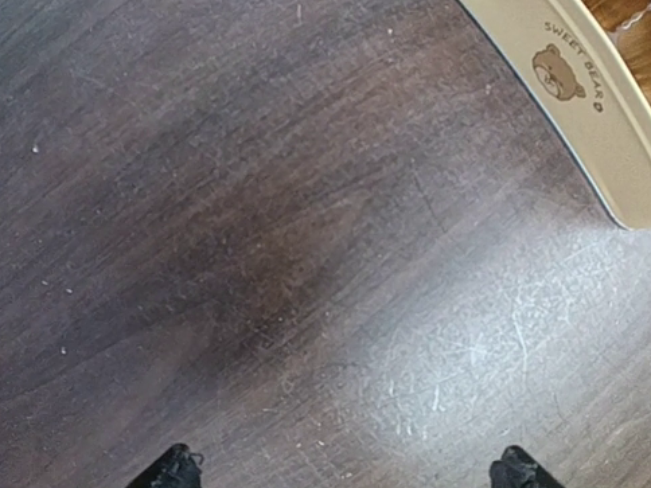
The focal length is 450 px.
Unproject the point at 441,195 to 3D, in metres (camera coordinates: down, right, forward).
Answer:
(-0.020, 0.048, 0.181)

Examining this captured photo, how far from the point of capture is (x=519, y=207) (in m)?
0.184

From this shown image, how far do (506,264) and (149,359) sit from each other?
0.154 m

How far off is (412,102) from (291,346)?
111 mm

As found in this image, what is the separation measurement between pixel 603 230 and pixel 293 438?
170 mm

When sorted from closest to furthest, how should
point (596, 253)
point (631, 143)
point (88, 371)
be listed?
point (631, 143)
point (88, 371)
point (596, 253)

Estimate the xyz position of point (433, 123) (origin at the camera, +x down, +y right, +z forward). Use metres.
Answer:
(-0.050, 0.045, 0.180)

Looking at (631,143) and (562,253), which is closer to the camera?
(631,143)

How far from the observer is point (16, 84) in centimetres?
16.3

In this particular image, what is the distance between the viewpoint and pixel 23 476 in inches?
6.42

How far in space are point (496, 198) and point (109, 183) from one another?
0.528 ft

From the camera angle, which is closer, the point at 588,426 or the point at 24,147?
the point at 24,147

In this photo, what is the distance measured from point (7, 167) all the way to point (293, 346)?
5.78 inches

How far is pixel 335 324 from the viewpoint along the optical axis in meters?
0.177

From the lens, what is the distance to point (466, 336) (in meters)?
0.182

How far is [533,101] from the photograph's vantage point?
184 millimetres

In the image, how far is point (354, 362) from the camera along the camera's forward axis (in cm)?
17.7

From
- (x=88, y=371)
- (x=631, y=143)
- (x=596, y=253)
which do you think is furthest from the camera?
(x=596, y=253)

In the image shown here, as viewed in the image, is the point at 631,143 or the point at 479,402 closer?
the point at 631,143

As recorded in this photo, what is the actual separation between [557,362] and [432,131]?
120mm

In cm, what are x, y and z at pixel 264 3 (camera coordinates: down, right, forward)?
(-10.2, -2.7, 17.3)

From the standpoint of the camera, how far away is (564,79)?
15.9cm

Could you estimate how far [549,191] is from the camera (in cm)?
18.5
